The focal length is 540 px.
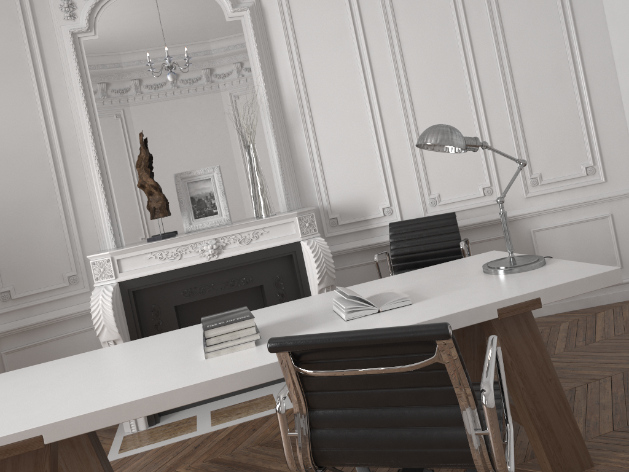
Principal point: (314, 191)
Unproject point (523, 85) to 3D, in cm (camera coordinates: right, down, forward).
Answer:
(155, -79, 402)

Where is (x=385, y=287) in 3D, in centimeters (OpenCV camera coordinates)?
(34, 45, 258)

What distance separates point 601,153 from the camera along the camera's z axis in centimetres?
400

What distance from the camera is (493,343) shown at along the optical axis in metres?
1.50

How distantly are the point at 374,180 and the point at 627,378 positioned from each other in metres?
2.03

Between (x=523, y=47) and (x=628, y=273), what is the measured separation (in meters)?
1.84

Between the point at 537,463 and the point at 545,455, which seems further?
the point at 537,463

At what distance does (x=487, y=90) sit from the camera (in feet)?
13.2

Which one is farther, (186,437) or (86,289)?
(86,289)

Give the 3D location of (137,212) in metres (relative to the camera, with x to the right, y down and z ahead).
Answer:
(-1.25, 0.14, 3.83)

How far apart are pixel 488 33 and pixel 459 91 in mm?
476

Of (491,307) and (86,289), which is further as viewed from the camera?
(86,289)

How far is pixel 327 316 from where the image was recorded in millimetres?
2246

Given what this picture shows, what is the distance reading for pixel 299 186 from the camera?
413 cm

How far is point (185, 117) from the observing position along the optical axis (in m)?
3.93

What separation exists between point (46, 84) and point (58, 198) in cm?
79

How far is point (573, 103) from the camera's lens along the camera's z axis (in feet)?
13.1

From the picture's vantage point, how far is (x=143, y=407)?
1.69 m

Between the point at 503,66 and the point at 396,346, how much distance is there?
3225 millimetres

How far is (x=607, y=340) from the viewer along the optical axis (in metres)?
3.32

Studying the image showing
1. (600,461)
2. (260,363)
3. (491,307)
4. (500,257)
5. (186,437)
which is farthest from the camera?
(186,437)

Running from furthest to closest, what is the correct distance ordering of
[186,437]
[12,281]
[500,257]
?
[12,281], [186,437], [500,257]

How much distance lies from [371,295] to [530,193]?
221 cm
